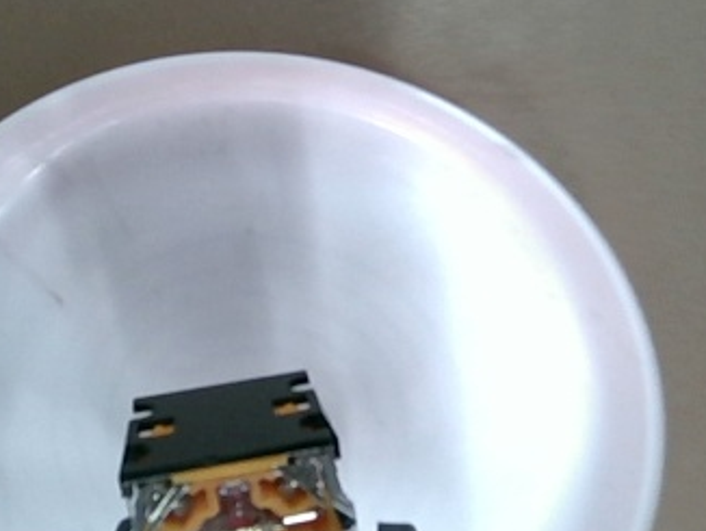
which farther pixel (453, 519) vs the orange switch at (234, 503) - pixel (453, 519)
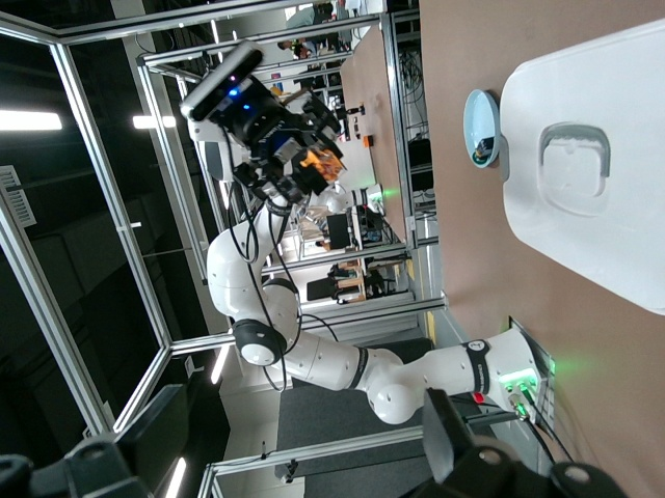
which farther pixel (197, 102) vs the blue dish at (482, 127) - the blue dish at (482, 127)
